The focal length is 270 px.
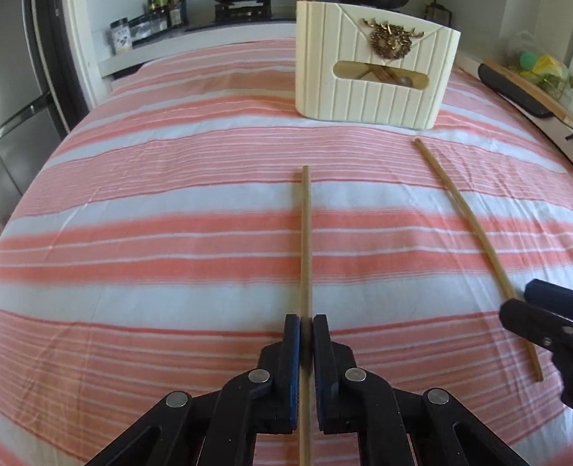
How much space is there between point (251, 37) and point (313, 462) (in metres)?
0.749

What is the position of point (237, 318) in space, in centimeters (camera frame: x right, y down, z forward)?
(-2.5, 4.2, 12.6)

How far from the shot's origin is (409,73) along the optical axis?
204 mm

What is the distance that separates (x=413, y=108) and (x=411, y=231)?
0.157 meters

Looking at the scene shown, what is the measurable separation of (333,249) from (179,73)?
17.84 inches

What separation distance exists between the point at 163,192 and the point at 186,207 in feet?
0.102

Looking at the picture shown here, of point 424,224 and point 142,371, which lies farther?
point 424,224

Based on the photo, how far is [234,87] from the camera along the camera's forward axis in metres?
0.315

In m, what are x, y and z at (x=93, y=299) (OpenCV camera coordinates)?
(-0.121, 0.038, 0.131)

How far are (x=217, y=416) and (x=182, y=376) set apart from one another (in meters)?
0.060

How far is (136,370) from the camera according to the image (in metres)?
0.106

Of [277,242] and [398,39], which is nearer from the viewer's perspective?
[277,242]

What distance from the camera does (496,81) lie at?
413mm

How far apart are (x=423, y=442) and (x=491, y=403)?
0.082 m

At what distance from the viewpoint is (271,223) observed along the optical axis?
16.5cm

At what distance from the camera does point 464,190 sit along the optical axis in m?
0.189

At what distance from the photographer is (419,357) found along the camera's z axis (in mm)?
109

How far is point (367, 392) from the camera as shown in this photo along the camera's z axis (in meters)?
0.065

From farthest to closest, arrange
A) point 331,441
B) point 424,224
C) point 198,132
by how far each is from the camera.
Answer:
point 198,132 > point 424,224 > point 331,441

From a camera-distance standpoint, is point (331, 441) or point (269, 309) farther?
point (269, 309)

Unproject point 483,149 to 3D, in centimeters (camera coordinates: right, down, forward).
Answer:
(22.6, -10.3, 23.7)

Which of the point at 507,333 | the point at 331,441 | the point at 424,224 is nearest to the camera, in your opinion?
the point at 331,441

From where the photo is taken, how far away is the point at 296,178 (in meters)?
0.192
